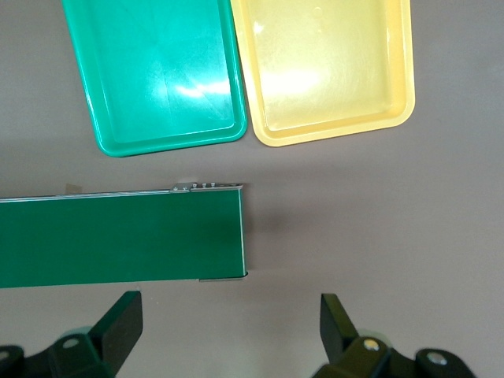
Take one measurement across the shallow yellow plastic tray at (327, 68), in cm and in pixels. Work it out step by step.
True size ~ 26.6 cm
Edge pixels: (244, 74), (413, 65)
Size in the image = sqrt((413 - 244)**2 + (74 - 65)**2) = 169 px
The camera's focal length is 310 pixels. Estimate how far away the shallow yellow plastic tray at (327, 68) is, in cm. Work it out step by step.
Depth = focal length * true size / size in the image = 310 * 26.6 / 169 = 48.8 cm
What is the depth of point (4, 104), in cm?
51.1
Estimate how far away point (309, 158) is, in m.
0.533
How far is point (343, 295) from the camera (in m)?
0.592
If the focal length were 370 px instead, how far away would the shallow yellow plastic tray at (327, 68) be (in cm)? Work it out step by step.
Depth = focal length * true size / size in the image = 370 * 26.6 / 169 = 58.2 cm
